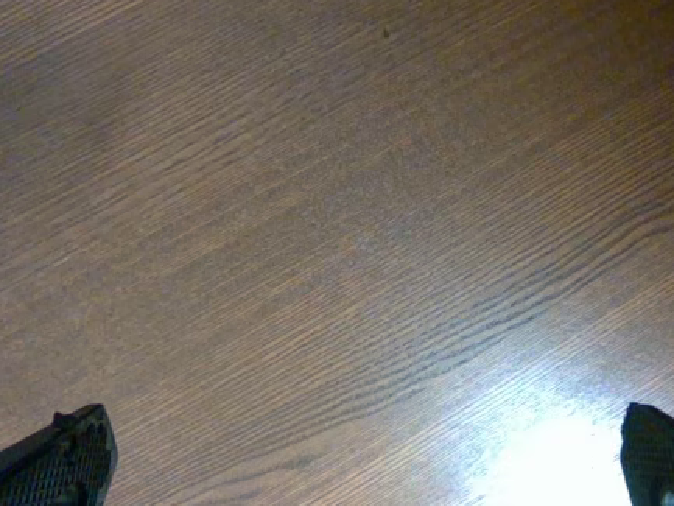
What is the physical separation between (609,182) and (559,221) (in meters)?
0.042

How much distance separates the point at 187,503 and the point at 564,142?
0.310 m

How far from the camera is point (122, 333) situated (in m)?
0.288

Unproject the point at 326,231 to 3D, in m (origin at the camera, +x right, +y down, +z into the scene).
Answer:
(-0.006, -0.013, 0.296)

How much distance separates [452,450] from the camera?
0.301 m

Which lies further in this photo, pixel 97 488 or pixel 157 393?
pixel 157 393

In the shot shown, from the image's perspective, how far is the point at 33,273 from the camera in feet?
0.935

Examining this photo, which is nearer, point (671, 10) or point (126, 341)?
point (126, 341)

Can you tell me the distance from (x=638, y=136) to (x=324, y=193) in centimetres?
20.3

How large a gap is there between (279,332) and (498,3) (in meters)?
0.240

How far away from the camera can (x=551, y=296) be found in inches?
12.04

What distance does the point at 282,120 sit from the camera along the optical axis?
0.968 ft

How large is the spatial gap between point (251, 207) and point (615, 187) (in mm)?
225

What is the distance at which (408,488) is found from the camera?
0.981 ft

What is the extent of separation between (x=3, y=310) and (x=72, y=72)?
0.453 ft

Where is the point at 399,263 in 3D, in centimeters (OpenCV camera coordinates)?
(3.7, 0.6, 29.9)

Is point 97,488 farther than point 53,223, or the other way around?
point 53,223

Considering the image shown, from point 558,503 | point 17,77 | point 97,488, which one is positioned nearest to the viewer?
point 97,488

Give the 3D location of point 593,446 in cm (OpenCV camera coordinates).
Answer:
(16.0, 12.0, 30.7)

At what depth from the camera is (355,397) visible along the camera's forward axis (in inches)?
11.70

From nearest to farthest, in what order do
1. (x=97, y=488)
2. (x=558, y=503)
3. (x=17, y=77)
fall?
1. (x=97, y=488)
2. (x=17, y=77)
3. (x=558, y=503)

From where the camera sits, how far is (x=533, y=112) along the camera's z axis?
30.5 centimetres

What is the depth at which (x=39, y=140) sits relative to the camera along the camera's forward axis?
0.937ft
